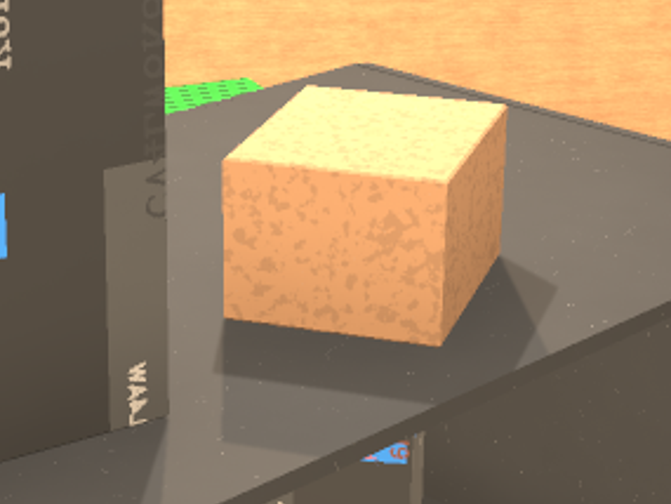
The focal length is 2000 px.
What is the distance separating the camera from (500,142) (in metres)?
0.637

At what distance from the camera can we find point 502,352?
585mm

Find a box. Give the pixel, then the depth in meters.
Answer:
[363, 213], 0.579 meters

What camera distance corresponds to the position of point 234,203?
23.22 inches

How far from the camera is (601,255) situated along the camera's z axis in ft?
2.169

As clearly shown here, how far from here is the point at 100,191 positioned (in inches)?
19.85

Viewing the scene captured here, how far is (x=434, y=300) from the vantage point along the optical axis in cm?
58.2

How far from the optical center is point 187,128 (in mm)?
785
